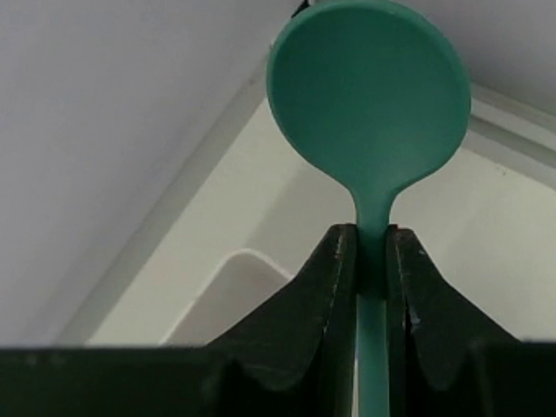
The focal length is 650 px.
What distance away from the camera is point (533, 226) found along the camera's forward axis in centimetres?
30.2

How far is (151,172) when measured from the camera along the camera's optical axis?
417 mm

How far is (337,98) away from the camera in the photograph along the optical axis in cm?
13.6

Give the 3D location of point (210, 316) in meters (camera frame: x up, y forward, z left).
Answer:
(-0.034, 0.217, 0.021)

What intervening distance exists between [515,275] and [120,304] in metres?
0.227

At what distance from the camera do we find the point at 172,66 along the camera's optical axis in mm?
391

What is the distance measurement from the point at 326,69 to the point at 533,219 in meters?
0.207

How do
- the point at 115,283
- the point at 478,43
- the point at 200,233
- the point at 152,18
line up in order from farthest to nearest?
the point at 115,283 > the point at 200,233 > the point at 152,18 > the point at 478,43

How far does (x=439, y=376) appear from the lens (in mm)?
64

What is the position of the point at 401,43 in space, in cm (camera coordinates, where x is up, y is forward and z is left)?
(3.4, 12.9, -2.5)

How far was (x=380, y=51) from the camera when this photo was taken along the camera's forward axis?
131mm

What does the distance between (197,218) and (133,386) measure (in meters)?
0.361

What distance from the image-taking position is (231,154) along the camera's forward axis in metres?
0.401

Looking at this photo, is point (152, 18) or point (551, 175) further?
point (152, 18)

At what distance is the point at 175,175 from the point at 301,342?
0.356 metres

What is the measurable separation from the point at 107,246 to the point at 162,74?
0.112m

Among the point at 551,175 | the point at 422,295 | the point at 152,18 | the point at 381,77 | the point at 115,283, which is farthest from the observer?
the point at 115,283

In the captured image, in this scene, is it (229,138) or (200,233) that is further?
(229,138)

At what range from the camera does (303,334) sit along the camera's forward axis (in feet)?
0.284

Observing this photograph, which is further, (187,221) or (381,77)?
(187,221)

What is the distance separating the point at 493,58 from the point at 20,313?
0.306 m

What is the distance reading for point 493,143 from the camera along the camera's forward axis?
0.340 m

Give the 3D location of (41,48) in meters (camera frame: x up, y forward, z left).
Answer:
(0.080, 0.330, 0.115)
